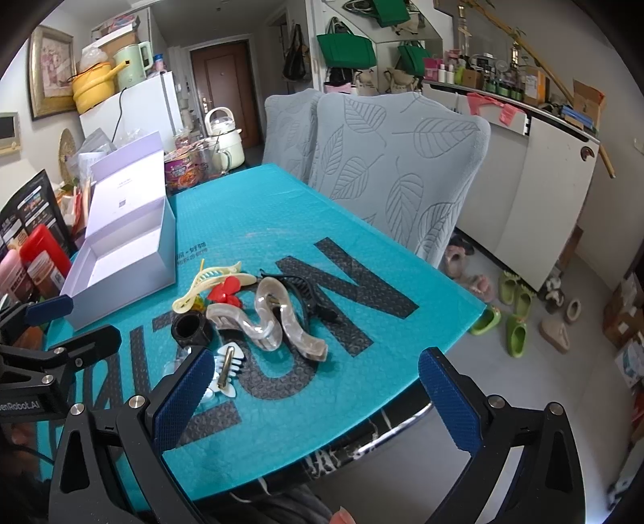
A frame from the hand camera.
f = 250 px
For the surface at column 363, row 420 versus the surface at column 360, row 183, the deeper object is the surface at column 360, row 183.
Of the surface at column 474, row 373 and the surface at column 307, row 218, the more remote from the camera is the surface at column 474, row 373.
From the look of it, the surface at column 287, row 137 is 84cm from the camera.
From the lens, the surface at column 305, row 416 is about 18cm away.
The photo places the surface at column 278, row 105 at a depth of 87cm.
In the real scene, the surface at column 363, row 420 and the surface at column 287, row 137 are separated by 94cm, point to point.
